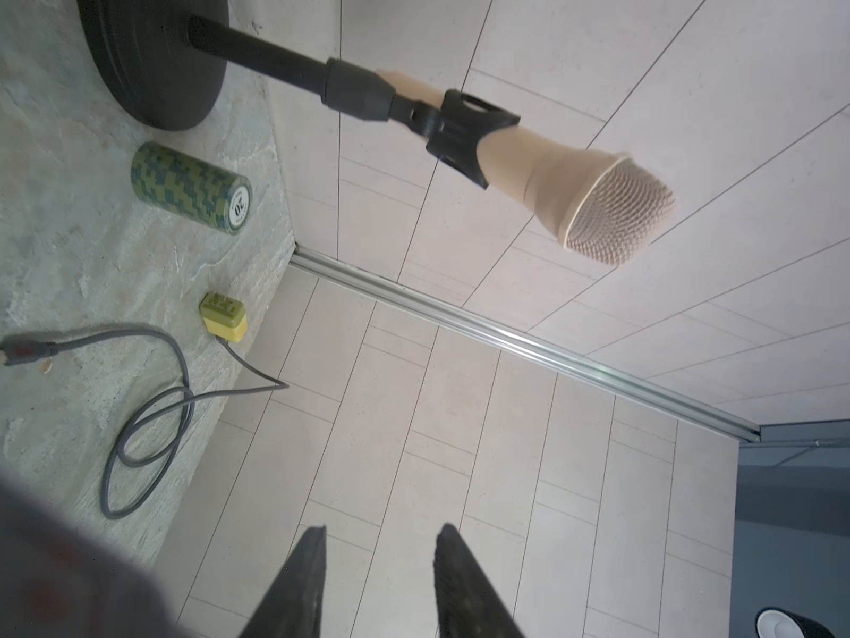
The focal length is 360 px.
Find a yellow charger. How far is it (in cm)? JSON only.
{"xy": [222, 313], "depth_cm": 36.8}
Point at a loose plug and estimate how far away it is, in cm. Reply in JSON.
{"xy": [14, 352], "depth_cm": 19.0}
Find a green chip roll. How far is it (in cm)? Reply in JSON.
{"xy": [191, 188], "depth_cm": 23.0}
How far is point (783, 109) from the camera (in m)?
0.26
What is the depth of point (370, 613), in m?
0.55
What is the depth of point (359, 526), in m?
0.58
